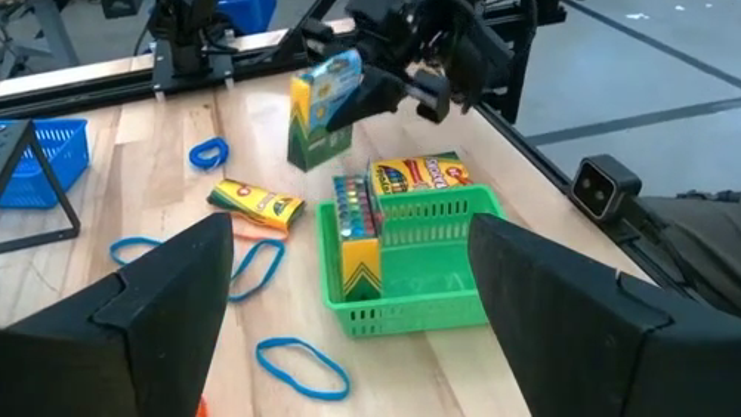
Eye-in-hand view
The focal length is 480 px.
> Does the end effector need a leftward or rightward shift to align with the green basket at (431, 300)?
right
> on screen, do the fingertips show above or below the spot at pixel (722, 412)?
above
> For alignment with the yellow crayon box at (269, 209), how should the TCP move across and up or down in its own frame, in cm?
left 5.3 cm, down 16.0 cm
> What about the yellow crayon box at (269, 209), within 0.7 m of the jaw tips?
yes
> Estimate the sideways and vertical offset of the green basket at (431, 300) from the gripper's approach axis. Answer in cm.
right 7.5 cm, down 15.9 cm
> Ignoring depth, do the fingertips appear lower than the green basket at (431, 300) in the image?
no
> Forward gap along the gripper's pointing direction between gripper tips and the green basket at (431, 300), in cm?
18.9 cm
